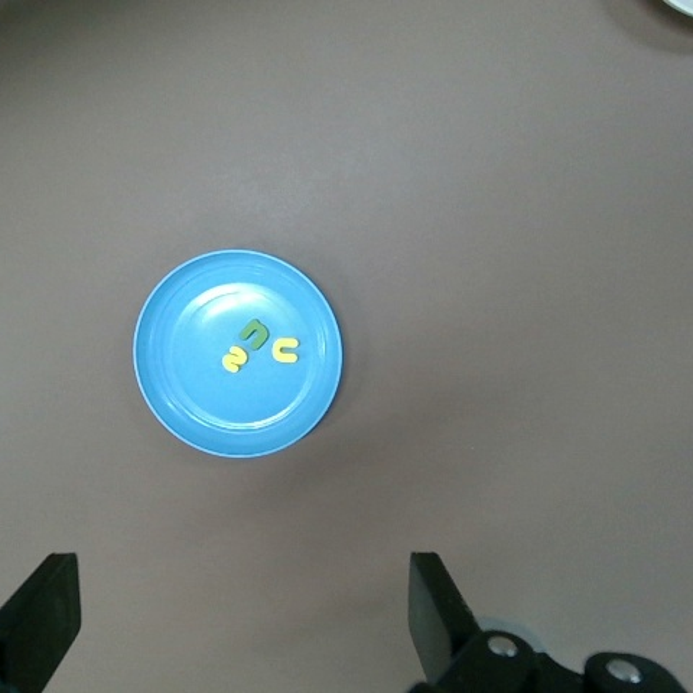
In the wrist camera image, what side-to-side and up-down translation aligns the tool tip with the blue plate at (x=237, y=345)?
I'd say 0.033 meters left and 0.036 meters up.
